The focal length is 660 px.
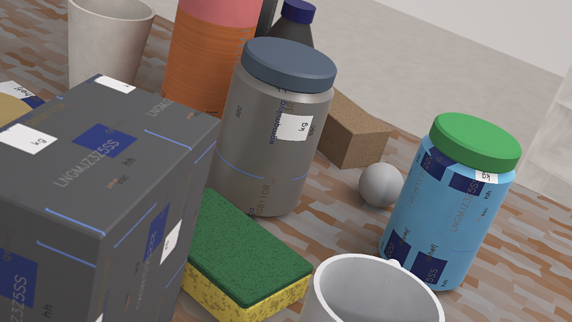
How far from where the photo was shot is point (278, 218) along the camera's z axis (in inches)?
21.08

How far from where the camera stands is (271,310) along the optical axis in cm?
42.6

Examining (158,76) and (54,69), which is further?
(158,76)

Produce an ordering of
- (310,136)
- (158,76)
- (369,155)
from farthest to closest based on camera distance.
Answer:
(158,76)
(369,155)
(310,136)

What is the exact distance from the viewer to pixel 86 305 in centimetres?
21.0

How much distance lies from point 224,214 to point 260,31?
227 mm

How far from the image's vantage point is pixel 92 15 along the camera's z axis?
21.85 inches

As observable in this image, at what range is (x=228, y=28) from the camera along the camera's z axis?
529 mm

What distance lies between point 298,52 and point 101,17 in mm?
175

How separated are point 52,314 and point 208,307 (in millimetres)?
207

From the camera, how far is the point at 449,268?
1.599 ft

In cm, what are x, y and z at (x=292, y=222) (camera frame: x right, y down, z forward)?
(0.5, 4.9, 53.6)

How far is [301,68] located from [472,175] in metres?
0.141

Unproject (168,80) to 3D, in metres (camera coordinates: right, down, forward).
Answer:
(-0.100, -0.068, 0.564)

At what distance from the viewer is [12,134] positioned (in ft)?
0.764

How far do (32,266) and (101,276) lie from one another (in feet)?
0.072

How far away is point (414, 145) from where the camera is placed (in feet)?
2.414

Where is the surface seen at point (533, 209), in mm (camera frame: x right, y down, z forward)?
(252, 49, 676)

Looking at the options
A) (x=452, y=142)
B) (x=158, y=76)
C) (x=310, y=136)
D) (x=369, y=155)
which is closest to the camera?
(x=452, y=142)

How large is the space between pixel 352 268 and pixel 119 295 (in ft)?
0.554

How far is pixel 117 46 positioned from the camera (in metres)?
0.574

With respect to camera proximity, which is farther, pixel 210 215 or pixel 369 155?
pixel 369 155
